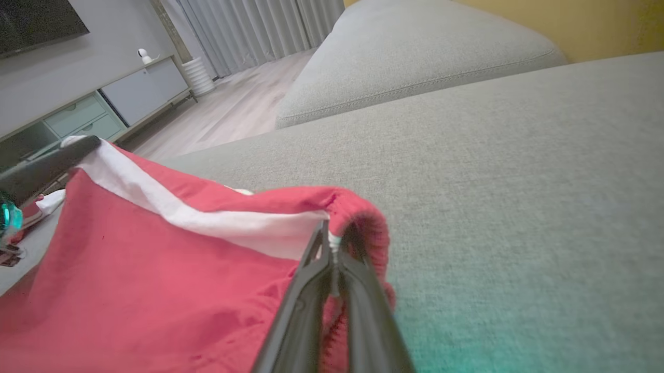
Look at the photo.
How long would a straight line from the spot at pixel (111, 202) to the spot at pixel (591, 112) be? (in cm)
around 37.8 cm
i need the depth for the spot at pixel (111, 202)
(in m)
around 0.208 m
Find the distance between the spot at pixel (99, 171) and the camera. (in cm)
around 21.9 cm
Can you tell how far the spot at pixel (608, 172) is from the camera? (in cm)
around 13.3 cm
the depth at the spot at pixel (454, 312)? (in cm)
around 10.7 cm
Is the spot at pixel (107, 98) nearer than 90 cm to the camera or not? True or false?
false
